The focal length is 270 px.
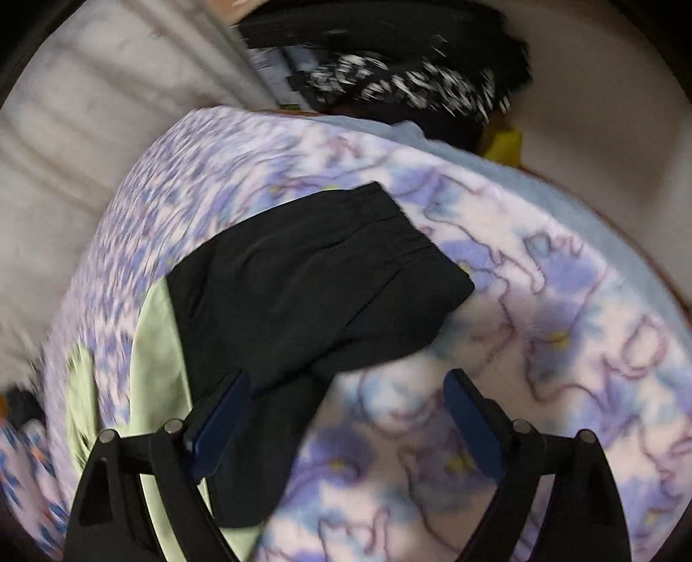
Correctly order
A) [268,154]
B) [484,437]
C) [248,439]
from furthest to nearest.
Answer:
[268,154] > [248,439] > [484,437]

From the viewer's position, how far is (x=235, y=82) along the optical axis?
2.171ft

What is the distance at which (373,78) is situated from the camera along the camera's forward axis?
0.396m

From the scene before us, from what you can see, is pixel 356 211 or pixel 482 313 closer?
pixel 482 313

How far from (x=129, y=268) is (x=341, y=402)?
436 millimetres

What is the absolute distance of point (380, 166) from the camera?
188 millimetres

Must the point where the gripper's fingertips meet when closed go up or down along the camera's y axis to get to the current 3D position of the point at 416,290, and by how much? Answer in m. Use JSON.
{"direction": "up", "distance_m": 0.040}

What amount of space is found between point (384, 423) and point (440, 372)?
0.040 meters

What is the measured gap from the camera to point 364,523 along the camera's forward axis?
0.106 metres

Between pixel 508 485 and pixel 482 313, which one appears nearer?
pixel 508 485

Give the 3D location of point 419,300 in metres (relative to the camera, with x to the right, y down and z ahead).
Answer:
(0.036, 0.002, 0.130)

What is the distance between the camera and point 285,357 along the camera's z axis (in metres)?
0.144

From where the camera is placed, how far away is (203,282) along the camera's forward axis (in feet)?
0.584

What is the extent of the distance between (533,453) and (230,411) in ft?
0.333

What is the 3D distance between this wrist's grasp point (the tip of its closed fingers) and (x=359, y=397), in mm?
24

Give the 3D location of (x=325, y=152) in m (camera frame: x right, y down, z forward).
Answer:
(-0.020, -0.131, 0.214)

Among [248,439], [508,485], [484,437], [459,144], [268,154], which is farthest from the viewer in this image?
[459,144]

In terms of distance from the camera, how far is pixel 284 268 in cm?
15.9

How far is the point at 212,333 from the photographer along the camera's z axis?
16.8 cm

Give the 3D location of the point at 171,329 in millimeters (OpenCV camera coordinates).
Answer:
(-131, 24, 165)

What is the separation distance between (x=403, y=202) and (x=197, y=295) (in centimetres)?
16.4

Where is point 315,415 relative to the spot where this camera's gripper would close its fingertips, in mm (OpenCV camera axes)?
(-20, 34, 17)

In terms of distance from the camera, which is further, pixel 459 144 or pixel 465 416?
pixel 459 144

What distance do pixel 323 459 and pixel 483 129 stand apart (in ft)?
2.018

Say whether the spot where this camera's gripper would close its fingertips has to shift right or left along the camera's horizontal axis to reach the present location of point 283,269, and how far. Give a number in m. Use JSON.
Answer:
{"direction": "left", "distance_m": 0.040}

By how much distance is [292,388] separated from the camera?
153mm

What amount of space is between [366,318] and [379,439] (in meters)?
0.066
